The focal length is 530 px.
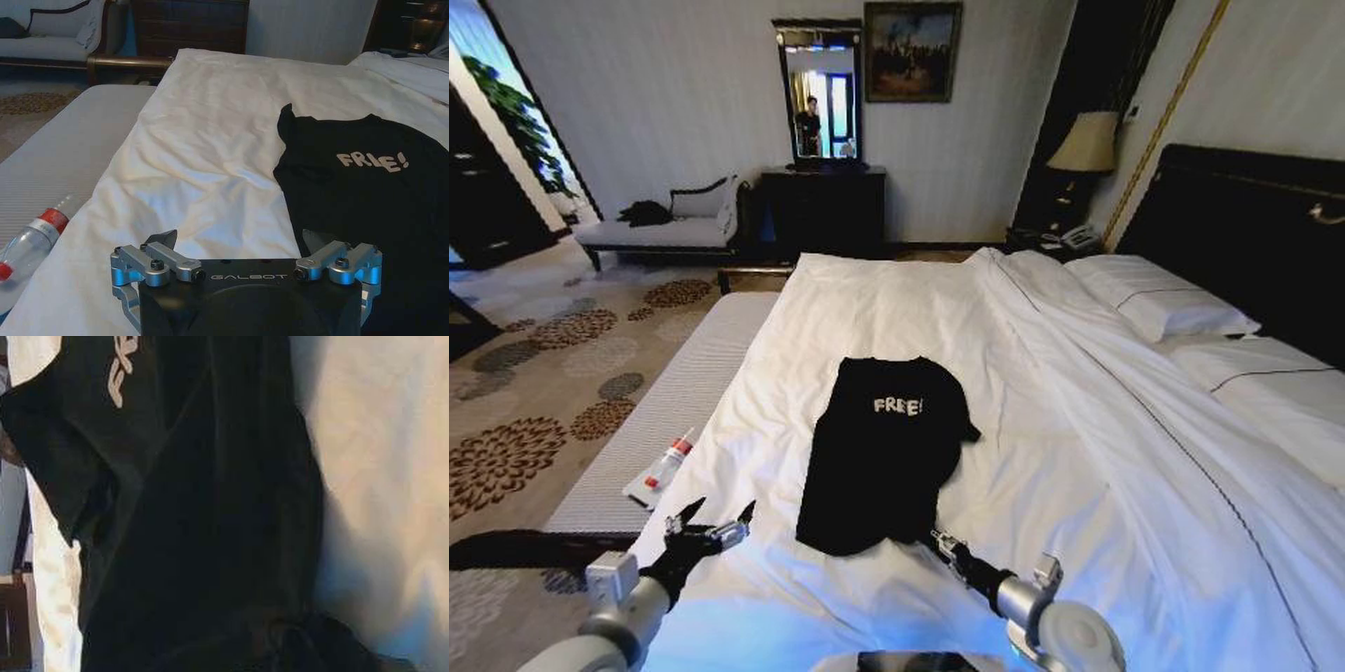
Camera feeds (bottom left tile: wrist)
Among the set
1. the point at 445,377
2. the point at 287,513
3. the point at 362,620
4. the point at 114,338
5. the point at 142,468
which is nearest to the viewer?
the point at 445,377

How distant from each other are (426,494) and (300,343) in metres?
0.12

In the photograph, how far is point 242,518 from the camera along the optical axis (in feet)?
0.91

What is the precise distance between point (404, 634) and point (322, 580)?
0.06m

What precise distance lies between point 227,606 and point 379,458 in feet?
0.36

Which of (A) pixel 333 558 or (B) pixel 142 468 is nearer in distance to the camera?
(A) pixel 333 558

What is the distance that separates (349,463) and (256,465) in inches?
2.14

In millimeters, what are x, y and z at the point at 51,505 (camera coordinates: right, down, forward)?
(-184, 3, 601)

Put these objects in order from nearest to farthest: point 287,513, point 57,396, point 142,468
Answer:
point 287,513 → point 142,468 → point 57,396

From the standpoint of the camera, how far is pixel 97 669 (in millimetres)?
273

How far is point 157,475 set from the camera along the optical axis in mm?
291

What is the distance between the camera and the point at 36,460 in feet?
2.06

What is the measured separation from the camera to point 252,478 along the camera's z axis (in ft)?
0.91

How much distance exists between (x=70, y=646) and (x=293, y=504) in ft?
1.52

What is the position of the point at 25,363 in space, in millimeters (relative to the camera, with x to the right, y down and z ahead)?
(-375, -268, 1095)

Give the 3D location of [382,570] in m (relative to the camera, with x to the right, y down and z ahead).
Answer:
(0.068, 0.029, 0.220)

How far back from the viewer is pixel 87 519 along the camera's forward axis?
1.808ft

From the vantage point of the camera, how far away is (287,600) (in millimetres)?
257

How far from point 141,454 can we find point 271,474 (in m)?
0.21

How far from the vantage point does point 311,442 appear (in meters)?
0.27

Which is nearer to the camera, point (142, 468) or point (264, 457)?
point (264, 457)

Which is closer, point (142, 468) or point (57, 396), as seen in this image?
point (142, 468)

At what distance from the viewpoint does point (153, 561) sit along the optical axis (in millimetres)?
281
